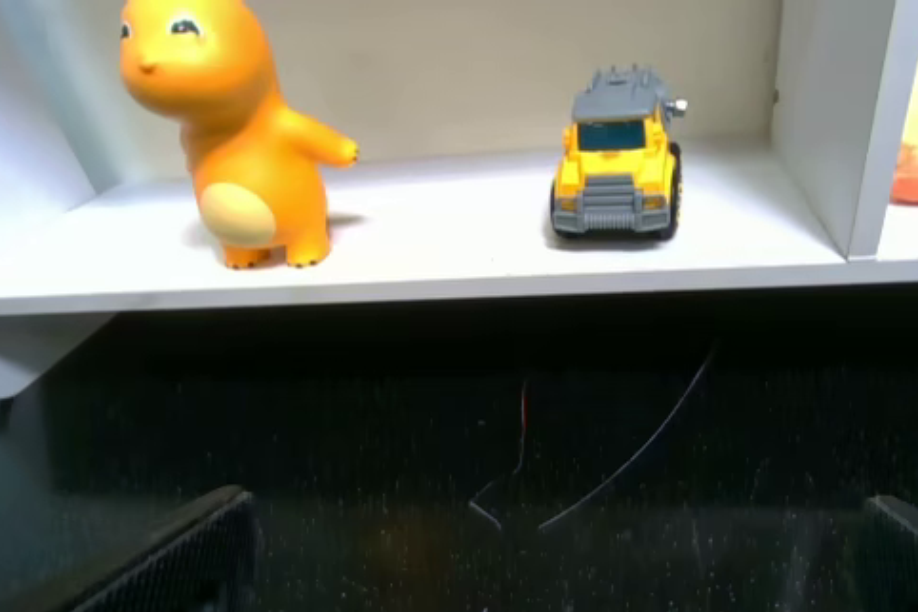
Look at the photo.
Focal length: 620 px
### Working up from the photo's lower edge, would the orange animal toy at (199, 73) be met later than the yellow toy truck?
Yes.

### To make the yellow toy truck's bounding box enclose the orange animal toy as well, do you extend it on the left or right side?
Left.

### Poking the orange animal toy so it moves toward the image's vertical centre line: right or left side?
Left.

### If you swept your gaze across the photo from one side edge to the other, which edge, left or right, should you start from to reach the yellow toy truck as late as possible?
Left.

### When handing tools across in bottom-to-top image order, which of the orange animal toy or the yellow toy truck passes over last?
The orange animal toy.

